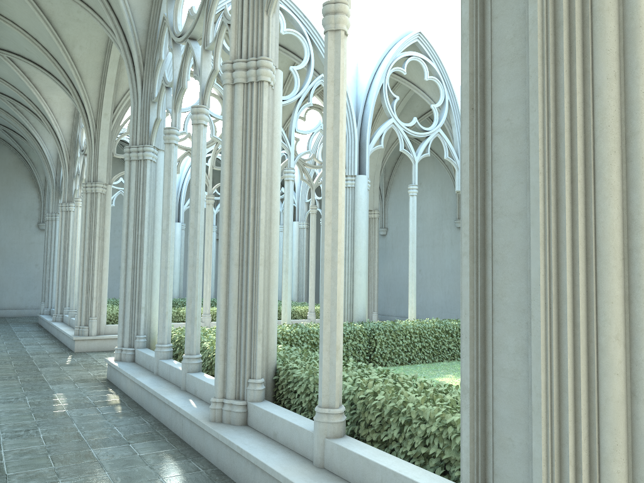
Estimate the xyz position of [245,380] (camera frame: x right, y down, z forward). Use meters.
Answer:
(-0.76, 1.39, 5.56)

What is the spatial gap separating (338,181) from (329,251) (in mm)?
560

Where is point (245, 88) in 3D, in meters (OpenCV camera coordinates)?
(-0.79, -1.59, 5.80)

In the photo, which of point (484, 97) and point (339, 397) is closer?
point (484, 97)

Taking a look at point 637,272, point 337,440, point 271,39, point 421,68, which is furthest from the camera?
point 421,68

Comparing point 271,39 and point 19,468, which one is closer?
point 19,468

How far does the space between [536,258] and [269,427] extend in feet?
11.2

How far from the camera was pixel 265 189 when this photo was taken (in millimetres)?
5665

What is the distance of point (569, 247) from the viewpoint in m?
2.41

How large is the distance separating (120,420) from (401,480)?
4.65m

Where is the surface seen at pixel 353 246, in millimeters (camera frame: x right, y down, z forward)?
(686, 115, 12042)

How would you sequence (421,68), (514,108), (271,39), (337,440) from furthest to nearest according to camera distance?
(421,68), (271,39), (337,440), (514,108)

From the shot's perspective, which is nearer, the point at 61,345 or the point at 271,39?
the point at 271,39

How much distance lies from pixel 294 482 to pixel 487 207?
2.45 metres

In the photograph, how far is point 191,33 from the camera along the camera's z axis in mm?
7942

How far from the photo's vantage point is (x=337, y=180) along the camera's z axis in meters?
4.44

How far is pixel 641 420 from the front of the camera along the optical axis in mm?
2308

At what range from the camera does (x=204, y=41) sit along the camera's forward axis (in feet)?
24.6

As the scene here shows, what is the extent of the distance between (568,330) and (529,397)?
1.23ft

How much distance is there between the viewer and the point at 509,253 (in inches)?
105

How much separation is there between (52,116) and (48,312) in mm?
7346

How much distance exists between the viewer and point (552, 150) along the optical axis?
245 cm

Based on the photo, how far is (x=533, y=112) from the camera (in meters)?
2.49
